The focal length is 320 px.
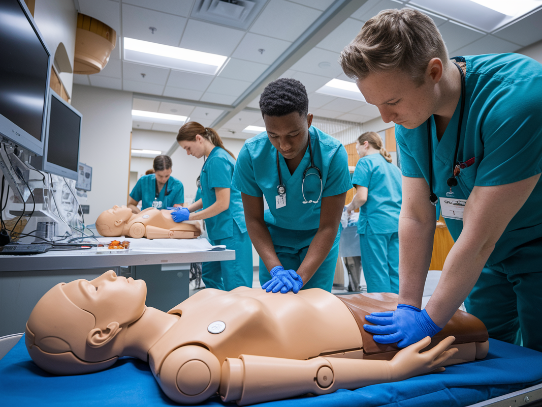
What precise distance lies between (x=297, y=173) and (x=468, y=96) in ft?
2.32

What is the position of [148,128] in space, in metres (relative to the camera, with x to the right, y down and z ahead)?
(-3.12, -1.91, 8.35)

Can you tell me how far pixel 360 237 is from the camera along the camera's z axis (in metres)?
2.90

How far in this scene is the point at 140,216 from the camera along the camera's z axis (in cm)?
250

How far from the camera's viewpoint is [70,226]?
2.29 meters

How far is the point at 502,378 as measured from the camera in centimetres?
81

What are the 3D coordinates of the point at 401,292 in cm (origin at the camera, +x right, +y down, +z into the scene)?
(43, 29, 106)

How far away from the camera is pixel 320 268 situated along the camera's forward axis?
4.97 ft

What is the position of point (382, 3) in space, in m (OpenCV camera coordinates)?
(1.15, -2.06, 3.33)

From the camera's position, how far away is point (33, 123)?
1.48m

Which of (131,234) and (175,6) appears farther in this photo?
(175,6)

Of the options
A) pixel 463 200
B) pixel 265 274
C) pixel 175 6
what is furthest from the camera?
pixel 175 6

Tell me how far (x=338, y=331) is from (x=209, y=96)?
5.68 meters

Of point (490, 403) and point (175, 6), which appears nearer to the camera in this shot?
point (490, 403)

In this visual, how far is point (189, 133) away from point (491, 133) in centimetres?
219

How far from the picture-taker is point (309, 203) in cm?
146

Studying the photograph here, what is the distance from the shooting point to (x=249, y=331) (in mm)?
797

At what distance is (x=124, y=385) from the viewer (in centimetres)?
74

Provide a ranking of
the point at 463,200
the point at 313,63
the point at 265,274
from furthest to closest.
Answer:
the point at 313,63, the point at 265,274, the point at 463,200

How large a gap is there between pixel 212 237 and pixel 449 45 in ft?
12.7

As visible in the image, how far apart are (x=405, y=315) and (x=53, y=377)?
932mm

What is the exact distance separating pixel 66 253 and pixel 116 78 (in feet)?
15.2

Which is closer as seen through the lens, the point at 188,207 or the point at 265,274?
the point at 265,274
